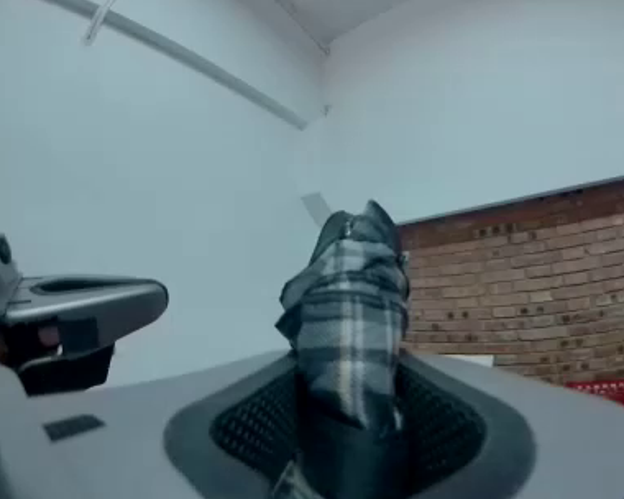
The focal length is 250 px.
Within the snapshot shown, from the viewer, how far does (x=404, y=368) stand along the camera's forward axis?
89 mm

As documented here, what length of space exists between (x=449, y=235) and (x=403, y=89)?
0.94 meters

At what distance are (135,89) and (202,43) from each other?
0.45 metres

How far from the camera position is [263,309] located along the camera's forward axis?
1.19 metres

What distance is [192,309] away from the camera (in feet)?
3.10

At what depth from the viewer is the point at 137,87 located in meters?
0.80

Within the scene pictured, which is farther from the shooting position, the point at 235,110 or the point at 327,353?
the point at 235,110

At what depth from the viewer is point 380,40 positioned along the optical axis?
1393 mm

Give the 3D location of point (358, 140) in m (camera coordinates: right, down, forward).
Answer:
(0.290, -0.700, 1.471)

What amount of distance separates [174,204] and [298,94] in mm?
1110

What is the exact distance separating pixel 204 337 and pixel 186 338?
0.08 metres

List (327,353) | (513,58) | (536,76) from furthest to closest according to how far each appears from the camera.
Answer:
(513,58), (536,76), (327,353)

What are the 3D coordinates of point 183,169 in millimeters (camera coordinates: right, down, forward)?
(-546, -323, 964)

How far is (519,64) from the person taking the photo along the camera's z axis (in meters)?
0.80

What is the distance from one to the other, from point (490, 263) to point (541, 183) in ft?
1.52

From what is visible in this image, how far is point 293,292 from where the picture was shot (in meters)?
0.11

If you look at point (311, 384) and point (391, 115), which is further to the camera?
point (391, 115)

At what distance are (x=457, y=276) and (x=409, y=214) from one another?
42.0 cm

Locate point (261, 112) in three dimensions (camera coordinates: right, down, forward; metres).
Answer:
(-0.309, -0.792, 1.321)

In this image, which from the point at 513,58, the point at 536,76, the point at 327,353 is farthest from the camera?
the point at 513,58

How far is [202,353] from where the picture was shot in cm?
94.3

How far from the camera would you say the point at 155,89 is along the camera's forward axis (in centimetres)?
86.0
